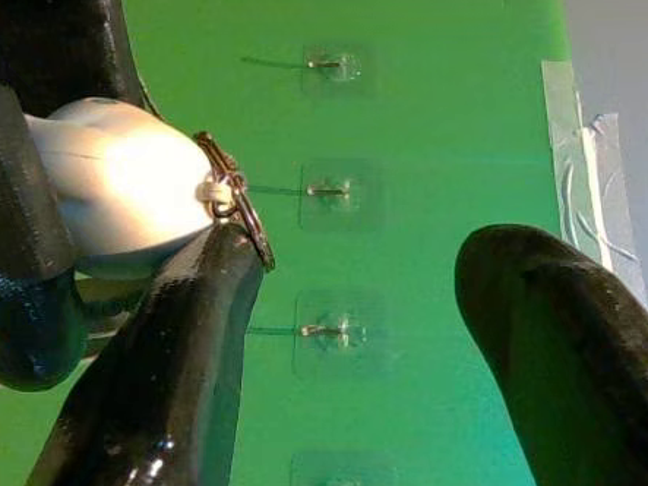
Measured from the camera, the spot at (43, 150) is 8 centimetres away.
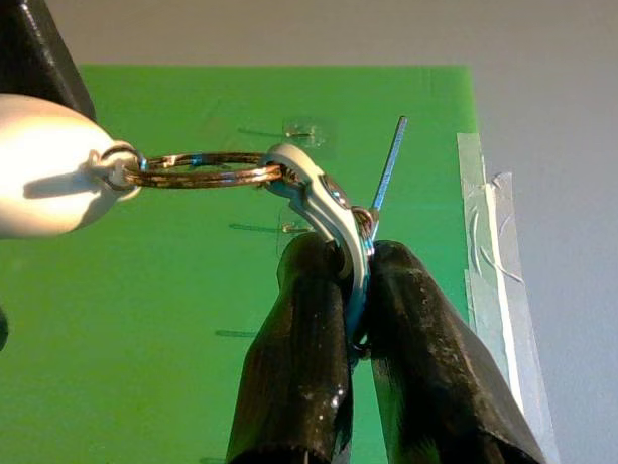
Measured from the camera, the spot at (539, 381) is 33 centimetres away.
